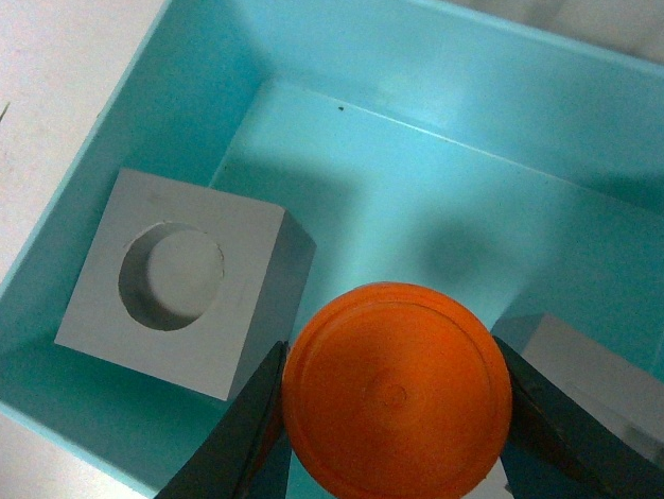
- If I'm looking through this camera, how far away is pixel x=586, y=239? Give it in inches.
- about 10.2in
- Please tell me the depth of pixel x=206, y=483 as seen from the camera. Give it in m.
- about 0.061m
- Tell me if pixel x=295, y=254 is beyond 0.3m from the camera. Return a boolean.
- false
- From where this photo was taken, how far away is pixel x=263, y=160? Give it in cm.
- about 29.8cm
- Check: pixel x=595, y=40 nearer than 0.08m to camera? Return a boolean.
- false
